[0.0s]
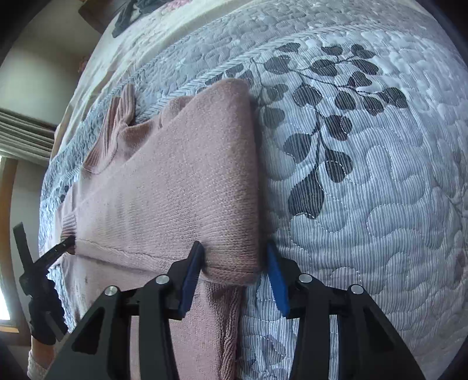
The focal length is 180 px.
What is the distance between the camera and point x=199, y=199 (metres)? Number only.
0.124
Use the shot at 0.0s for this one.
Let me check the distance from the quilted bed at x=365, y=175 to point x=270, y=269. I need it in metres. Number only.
0.078
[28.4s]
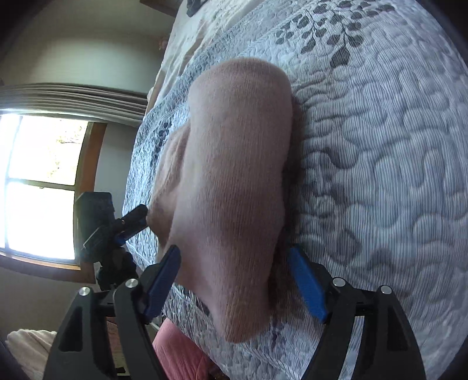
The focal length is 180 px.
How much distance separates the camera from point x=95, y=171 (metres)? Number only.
1.172
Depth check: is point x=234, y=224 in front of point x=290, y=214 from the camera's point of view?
Yes
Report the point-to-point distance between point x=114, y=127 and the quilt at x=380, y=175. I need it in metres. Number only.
1.716
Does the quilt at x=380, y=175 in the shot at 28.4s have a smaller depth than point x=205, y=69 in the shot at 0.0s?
Yes
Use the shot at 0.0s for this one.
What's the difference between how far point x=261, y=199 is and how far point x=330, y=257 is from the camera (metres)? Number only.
0.034
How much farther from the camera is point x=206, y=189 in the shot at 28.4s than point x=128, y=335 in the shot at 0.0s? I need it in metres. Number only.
0.064
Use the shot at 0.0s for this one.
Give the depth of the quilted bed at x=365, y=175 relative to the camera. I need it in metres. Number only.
0.084
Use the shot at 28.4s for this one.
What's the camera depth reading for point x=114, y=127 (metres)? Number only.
1.221
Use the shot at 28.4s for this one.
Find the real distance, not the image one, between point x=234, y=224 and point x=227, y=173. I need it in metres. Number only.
0.031
